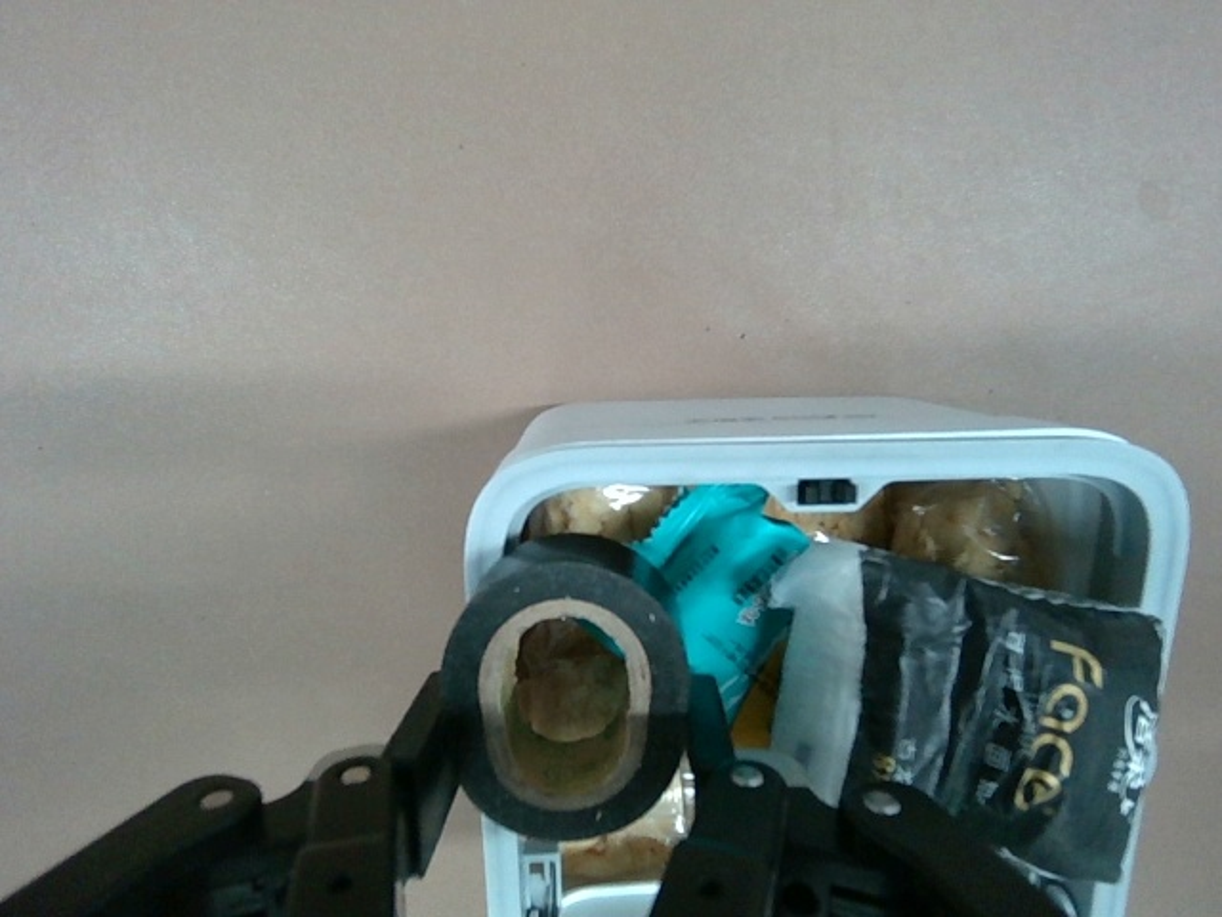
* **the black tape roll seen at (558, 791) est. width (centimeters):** 4.5
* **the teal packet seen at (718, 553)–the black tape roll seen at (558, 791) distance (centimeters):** 5.9
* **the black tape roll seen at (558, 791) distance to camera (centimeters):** 14.2
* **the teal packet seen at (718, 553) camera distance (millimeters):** 163
